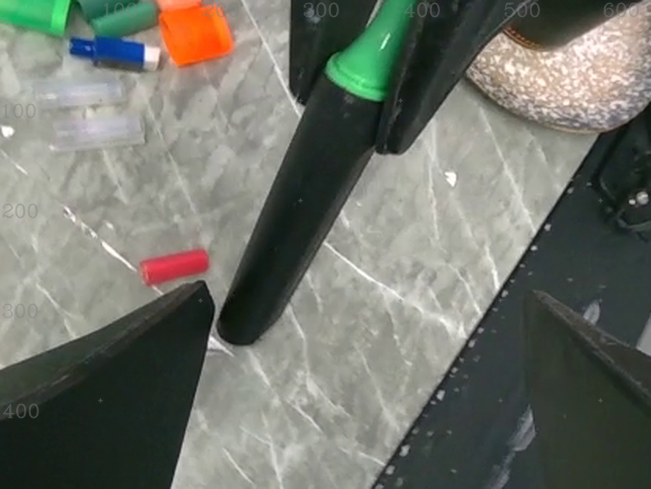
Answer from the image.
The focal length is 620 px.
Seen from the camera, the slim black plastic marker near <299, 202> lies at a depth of 135 mm.
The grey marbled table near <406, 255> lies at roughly 368 mm from the camera.
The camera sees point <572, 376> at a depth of 103 mm.
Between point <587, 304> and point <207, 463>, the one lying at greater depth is point <587, 304>.
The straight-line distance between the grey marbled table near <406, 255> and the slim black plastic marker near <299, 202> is 240 mm.
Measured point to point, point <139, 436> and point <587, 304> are 370 mm apart.
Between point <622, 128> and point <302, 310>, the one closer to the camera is point <302, 310>.
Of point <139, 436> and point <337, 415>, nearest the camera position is point <139, 436>.
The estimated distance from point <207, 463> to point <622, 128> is 377 mm.
